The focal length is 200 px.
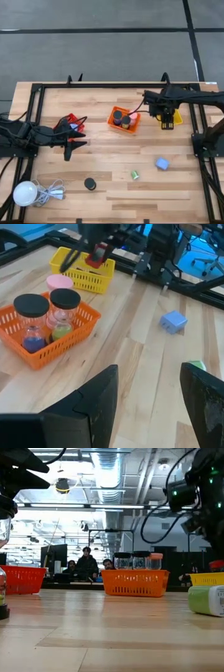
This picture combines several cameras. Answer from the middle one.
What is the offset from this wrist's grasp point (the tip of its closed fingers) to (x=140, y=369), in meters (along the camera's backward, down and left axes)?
(-0.270, 0.043, -0.033)

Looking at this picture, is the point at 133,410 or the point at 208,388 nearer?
the point at 208,388

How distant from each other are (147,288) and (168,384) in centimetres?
34.6

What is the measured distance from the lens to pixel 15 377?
12.66 inches

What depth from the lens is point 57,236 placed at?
0.71 meters

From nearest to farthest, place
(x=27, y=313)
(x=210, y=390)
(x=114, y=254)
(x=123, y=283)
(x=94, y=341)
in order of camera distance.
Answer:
1. (x=210, y=390)
2. (x=27, y=313)
3. (x=94, y=341)
4. (x=123, y=283)
5. (x=114, y=254)

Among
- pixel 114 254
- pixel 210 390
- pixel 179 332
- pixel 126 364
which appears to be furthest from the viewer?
pixel 114 254

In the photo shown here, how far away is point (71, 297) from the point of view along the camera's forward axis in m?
0.33

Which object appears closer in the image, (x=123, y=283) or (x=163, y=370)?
(x=163, y=370)

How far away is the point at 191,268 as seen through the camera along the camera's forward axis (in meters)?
3.14

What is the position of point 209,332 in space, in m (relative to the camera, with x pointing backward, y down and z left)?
(-0.514, -0.009, -0.261)

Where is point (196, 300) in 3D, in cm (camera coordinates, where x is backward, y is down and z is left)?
(-63.4, -11.7, -27.8)

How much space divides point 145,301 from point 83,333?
0.826ft

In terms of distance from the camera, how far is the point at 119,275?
639 millimetres

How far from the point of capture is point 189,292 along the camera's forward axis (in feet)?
2.07

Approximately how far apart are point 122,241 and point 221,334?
0.35 meters

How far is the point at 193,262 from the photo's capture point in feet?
10.96

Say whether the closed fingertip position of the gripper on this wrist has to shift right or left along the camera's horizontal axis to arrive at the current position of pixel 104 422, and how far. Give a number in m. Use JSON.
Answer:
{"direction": "left", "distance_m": 0.024}

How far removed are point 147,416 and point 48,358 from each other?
18.4 centimetres

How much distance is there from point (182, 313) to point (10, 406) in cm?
45.8

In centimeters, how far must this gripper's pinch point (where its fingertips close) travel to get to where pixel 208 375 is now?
3.1

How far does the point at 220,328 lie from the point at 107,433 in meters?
0.56

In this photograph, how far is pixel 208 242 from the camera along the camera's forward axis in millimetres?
3046

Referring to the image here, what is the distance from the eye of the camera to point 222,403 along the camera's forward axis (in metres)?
0.06

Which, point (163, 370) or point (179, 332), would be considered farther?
point (179, 332)

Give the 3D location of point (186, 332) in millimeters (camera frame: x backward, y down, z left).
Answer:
(-493, -9, -188)

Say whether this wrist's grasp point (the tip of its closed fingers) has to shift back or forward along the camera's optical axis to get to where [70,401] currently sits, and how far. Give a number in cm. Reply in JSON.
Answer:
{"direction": "back", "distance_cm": 4.1}
